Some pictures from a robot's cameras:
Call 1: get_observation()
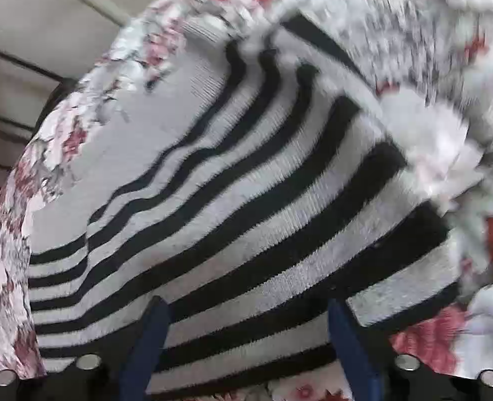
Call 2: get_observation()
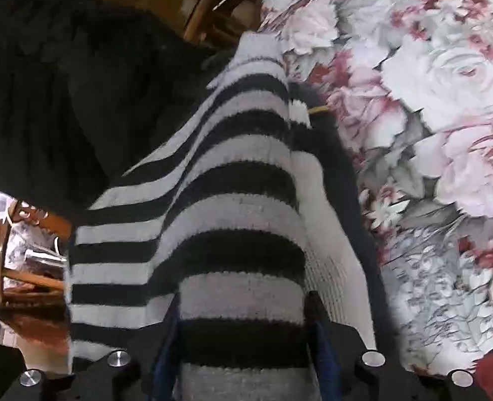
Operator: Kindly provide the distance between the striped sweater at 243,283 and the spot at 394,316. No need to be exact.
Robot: around 18 cm
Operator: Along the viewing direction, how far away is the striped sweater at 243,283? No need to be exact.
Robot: around 9 cm
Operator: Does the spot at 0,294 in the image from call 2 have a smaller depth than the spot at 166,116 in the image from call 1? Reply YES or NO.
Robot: NO
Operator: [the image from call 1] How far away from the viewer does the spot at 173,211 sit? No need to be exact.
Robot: around 21 cm
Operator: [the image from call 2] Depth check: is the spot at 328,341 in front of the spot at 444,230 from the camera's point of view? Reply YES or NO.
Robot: YES
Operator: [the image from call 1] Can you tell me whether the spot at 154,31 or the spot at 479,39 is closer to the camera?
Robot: the spot at 479,39
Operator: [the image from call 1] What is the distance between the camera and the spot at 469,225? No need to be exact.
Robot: around 11 cm
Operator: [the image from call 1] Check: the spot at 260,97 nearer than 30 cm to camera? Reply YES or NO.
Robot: YES
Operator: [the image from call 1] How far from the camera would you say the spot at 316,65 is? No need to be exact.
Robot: around 16 cm
